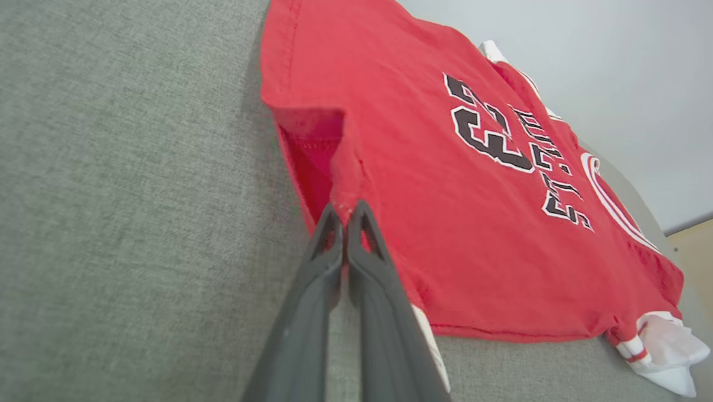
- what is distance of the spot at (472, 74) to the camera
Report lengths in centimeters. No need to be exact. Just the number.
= 31
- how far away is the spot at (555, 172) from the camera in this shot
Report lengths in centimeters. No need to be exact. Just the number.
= 29
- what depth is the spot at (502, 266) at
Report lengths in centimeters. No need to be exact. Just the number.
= 19
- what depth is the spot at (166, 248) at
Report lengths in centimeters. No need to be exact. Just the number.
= 10
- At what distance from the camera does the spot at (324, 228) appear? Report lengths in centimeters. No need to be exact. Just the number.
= 9
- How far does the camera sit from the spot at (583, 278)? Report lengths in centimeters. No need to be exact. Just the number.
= 23
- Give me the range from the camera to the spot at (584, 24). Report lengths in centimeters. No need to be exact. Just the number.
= 54
